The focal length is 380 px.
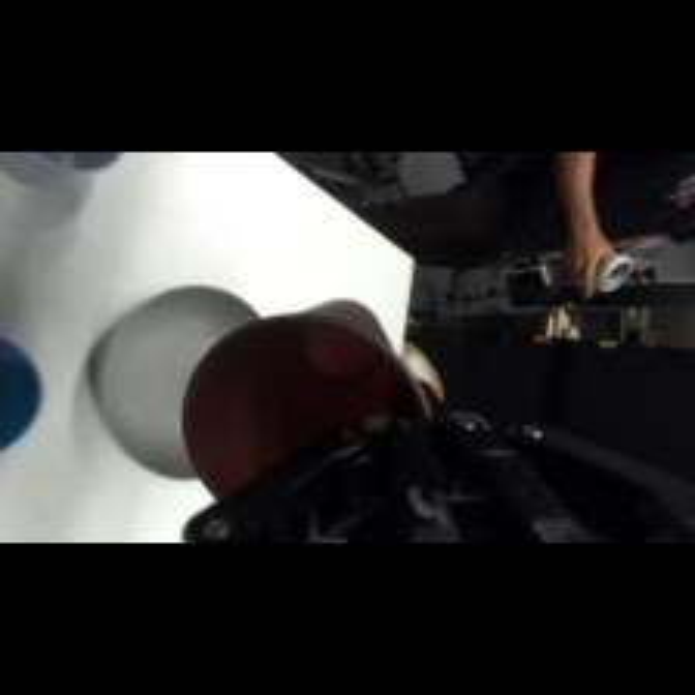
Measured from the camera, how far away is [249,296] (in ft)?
1.46

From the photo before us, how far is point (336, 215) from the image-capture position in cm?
55.8

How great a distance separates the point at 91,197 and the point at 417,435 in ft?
1.18

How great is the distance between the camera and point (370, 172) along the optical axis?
2.04m

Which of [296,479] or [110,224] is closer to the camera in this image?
[296,479]

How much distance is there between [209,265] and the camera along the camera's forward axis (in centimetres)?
40.4

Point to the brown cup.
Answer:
[296,404]

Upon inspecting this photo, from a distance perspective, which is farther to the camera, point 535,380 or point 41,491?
point 535,380

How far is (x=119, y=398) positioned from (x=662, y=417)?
1265 mm

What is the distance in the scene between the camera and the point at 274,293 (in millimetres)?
472

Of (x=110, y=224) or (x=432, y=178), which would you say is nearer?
(x=110, y=224)

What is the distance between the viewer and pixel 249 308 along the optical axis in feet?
1.25

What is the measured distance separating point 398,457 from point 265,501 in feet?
0.11

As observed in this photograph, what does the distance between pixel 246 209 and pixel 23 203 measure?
8.11 inches

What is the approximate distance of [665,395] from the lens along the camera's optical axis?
103.2cm

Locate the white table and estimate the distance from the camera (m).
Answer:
(234, 249), 0.427 m

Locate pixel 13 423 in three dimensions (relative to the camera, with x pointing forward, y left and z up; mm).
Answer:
(244, 218, -47)

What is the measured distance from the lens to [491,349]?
4.726 feet

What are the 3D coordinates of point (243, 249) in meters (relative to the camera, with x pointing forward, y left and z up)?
(0.437, 0.122, 0.120)
